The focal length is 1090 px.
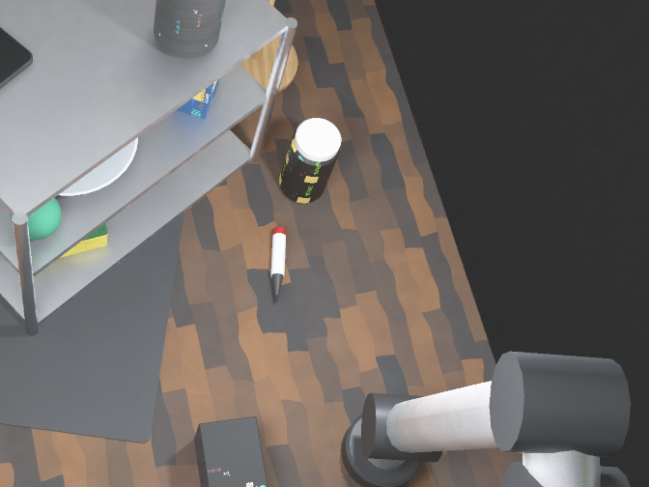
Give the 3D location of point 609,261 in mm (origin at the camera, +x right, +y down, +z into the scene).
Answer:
(693, 43, 2684)

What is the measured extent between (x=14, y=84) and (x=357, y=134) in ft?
1.891

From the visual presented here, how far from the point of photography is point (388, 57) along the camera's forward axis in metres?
1.668

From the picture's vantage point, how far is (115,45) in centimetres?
120.8

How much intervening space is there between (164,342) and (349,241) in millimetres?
296

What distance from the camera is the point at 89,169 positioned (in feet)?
3.734

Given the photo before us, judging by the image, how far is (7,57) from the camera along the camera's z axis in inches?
45.85

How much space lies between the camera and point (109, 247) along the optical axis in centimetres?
142.8

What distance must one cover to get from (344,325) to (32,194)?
1.648 feet

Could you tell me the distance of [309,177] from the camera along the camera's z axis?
1.456m

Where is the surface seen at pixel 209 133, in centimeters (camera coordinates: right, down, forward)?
(-14.4, -13.6, 135.8)

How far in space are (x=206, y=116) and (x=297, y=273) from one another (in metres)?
0.256

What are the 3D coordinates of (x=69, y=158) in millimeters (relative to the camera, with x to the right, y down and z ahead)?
(-267, -88, 1135)

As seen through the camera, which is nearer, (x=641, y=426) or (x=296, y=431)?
(x=296, y=431)

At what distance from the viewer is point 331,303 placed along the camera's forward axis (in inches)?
57.81

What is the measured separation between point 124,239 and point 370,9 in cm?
55.7

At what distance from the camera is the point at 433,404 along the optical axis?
3.552 ft

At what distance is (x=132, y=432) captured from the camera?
1.337 m

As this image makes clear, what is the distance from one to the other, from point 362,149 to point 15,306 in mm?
540
